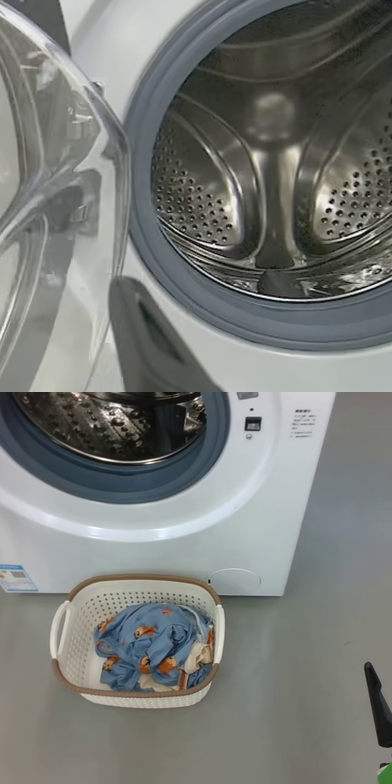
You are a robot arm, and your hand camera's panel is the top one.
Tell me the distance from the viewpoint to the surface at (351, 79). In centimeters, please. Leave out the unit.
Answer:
73.6
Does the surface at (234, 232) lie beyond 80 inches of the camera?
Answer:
no
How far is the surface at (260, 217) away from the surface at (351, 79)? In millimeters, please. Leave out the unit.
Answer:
211
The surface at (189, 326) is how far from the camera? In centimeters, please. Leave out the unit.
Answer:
51.9
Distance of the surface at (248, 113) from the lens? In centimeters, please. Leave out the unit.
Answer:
75.8
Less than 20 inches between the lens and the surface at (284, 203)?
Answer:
no
